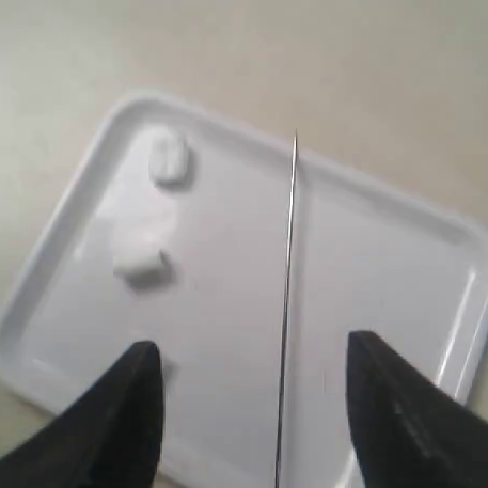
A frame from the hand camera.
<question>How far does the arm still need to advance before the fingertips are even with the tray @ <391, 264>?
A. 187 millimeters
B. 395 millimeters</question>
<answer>A.</answer>
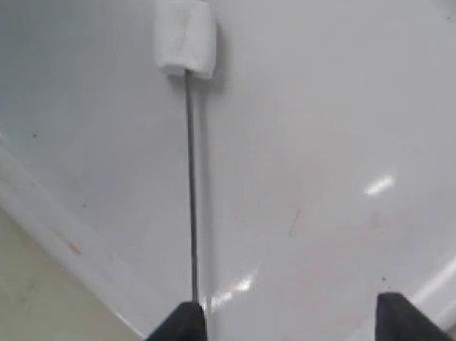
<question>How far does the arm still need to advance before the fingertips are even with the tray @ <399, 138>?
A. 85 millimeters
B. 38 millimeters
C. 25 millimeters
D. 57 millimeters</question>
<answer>A.</answer>
